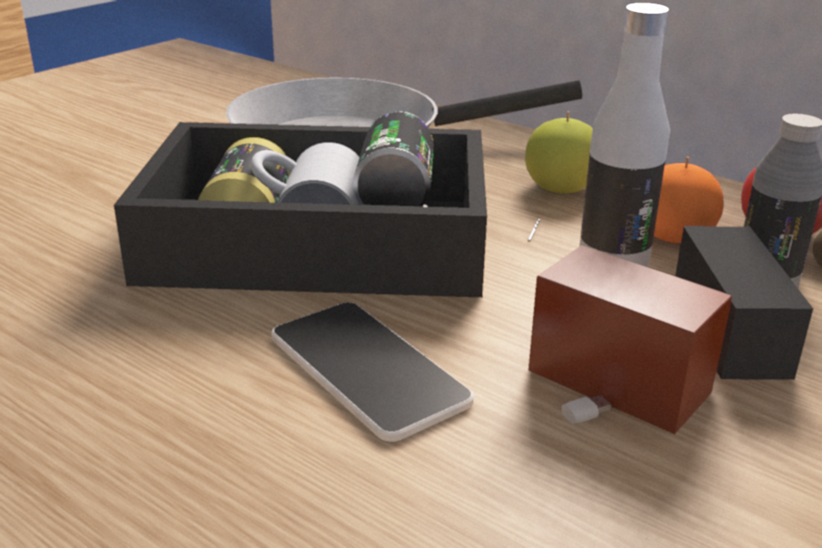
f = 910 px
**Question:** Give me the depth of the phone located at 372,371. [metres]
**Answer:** Approx. 0.649 m.

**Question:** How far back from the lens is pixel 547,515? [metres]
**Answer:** Approx. 0.536 m.

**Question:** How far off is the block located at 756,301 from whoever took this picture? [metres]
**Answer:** Approx. 0.639 m.

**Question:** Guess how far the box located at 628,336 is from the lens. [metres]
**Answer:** Approx. 0.597 m.

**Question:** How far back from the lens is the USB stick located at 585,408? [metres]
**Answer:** Approx. 0.611 m.

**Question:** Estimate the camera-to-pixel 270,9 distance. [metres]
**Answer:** Approx. 5.338 m.

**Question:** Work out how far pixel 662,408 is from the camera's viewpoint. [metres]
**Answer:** Approx. 0.601 m.

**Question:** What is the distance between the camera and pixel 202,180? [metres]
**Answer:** Approx. 0.921 m.

